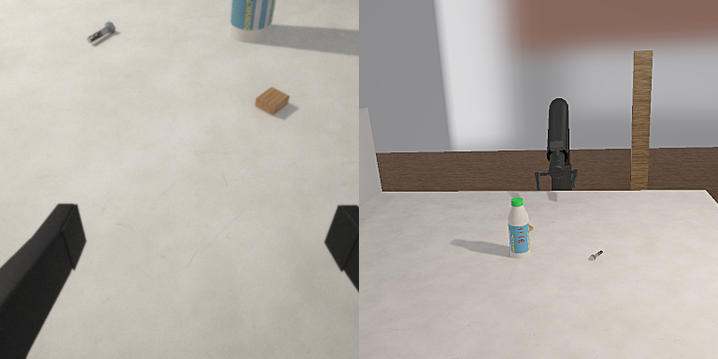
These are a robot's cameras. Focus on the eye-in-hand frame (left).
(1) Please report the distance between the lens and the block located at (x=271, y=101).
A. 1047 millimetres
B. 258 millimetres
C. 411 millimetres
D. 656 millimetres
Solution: B
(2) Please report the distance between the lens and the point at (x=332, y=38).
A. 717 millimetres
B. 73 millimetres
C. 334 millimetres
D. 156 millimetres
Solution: C
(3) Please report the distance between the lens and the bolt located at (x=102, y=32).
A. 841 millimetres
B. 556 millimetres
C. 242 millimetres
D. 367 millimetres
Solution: D
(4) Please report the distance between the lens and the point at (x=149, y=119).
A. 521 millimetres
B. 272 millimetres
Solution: B
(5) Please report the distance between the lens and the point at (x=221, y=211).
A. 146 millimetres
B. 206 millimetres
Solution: B
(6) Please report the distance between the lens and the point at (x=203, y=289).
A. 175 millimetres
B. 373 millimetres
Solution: A
